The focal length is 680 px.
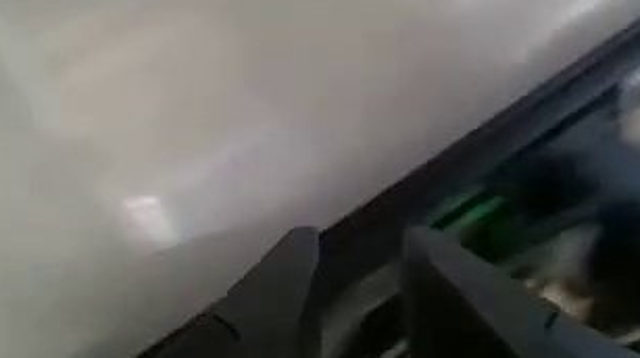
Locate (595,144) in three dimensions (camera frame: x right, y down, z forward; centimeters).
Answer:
(9.1, -1.2, 22.5)

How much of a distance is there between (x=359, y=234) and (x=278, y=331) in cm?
17.5

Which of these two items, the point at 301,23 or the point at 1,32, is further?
the point at 301,23

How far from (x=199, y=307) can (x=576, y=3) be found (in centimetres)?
18.7

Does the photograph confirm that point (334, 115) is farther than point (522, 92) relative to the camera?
No

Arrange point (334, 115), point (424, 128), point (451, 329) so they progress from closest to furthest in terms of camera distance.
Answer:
point (451, 329) → point (334, 115) → point (424, 128)

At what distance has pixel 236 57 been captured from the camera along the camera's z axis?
0.630ft

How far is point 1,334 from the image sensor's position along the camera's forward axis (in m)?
0.20

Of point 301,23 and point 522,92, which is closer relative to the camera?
point 301,23

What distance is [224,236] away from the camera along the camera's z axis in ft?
0.74

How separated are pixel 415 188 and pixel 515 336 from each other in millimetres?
185

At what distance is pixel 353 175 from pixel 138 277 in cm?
8.3

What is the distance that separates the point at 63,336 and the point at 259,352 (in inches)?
6.47

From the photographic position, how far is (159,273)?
21.9 cm

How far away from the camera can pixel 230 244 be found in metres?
0.23

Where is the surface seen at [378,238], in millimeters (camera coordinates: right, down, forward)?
(21, 21, 242)

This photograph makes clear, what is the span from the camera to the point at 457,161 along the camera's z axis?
0.25 m

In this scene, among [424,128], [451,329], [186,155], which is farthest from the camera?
[424,128]

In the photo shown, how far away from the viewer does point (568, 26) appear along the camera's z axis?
273 mm

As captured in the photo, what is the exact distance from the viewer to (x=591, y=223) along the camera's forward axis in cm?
21.0

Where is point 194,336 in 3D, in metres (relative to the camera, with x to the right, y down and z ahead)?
(-0.013, 0.016, 0.070)

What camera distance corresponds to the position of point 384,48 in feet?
0.73
